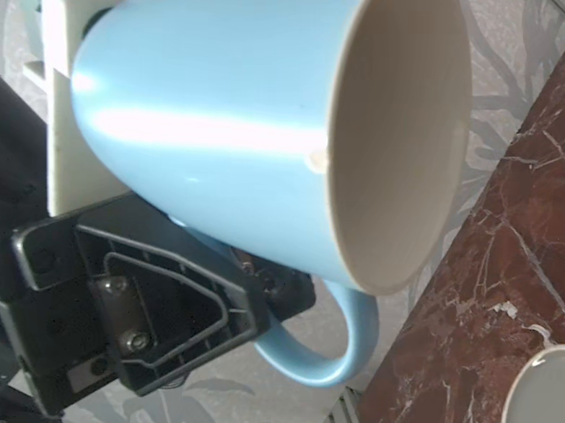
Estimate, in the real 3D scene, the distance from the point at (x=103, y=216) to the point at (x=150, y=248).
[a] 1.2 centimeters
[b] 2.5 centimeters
[b]
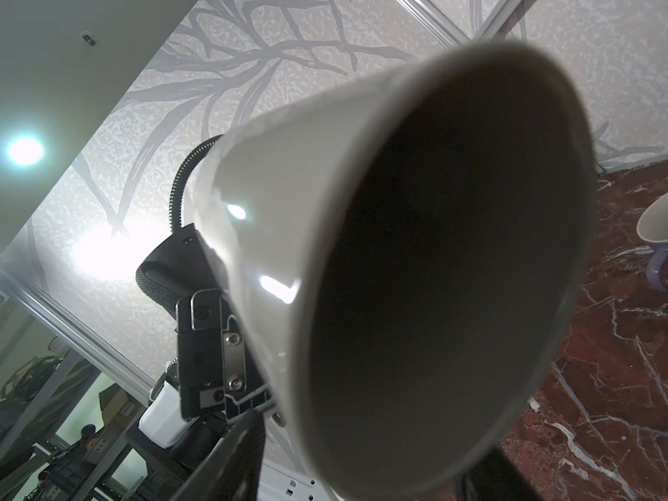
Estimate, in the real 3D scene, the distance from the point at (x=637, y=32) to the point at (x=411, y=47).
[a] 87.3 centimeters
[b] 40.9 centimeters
[b]
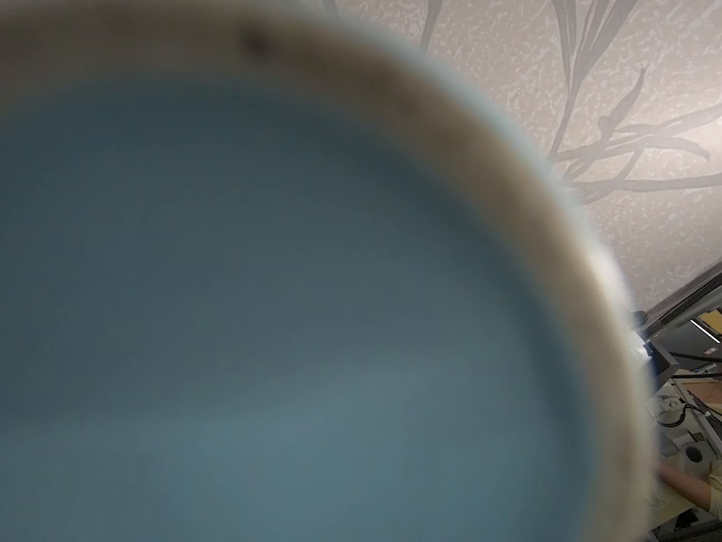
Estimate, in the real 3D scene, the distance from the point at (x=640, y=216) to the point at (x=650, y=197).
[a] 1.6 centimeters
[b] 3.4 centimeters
[b]
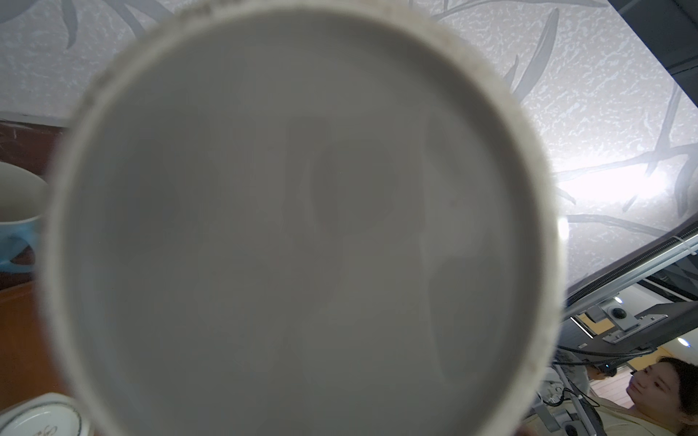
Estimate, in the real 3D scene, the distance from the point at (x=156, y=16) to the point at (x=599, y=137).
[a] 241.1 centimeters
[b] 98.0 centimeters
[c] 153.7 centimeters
[b]
